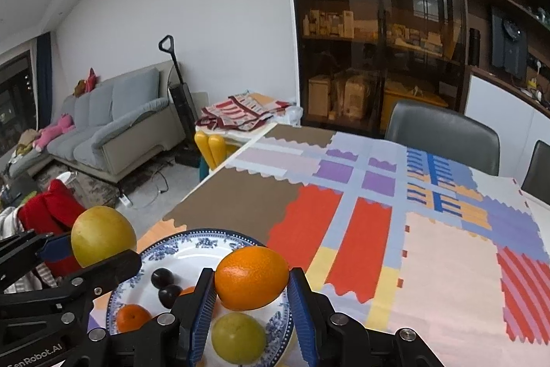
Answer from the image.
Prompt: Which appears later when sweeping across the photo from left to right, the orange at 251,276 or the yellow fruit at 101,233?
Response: the orange

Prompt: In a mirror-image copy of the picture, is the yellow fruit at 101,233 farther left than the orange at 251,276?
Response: no

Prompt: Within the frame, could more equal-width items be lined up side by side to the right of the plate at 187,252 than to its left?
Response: yes

